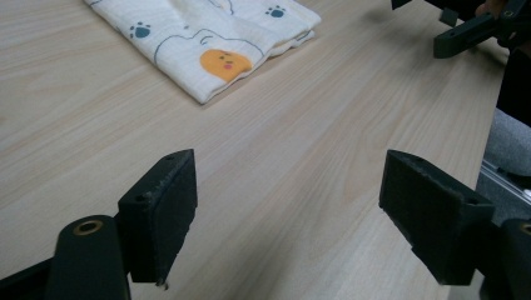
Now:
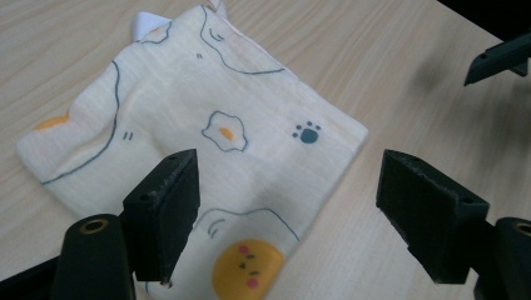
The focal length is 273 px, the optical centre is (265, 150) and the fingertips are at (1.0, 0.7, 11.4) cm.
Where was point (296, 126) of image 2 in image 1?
[268, 8]
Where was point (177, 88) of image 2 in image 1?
out of view
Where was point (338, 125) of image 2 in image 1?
[299, 11]
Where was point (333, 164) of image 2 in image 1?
[292, 27]
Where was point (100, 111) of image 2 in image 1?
out of view
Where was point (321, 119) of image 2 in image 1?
[286, 6]
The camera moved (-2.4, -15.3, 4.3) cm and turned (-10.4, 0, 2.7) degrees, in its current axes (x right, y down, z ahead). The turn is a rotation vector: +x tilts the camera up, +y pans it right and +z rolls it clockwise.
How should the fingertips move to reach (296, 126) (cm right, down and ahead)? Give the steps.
Same point in image 1: (268, 8)
Lens distortion: small
With the camera's turn undone = (268, 8) rotated by (10.4, 0, -2.7) degrees = (260, -62)
Shift in y = -62 − 126 = -188 px
Pixels from centre = -62 − 150 = -212 px
Depth = (focal length × move down − pixels from centre × move ahead) / shift = (273 × (-15.3) − (-212) × 4.3) / (-188) = (-4176.9 − (-911.6)) / (-188) = -3265.3 / (-188) = 17.4 cm
Right of the camera = (x − centre x) × depth / focal length = (296 − 265) × 17.4 / 273 = 2.0 cm
Down from the camera = (y − centre y) × depth / focal length = (126 − 150) × 17.4 / 273 = -1.5 cm
Offset = (right, down, depth) − fingertips = (2.0, -1.5, 17.4) − (1.0, 0.7, 11.4) = (1.0, -2.2, 6.0) cm
Would the fingertips close on that exact spot? no
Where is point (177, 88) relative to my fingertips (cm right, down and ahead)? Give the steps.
Same point in image 1: out of view, so can't triangulate
Depth by eye ≈ 16.2 cm
Right of the camera = (x − centre x) × depth / focal length = (177 − 265) × 16.2 / 273 = -5.2 cm
Down from the camera = (y − centre y) × depth / focal length = (88 − 150) × 16.2 / 273 = -3.7 cm
Offset = (right, down, depth) − fingertips = (-5.2, -3.7, 16.2) − (1.0, 0.7, 11.4) = (-6.2, -4.4, 4.8) cm
Would the fingertips close on that exact spot? no
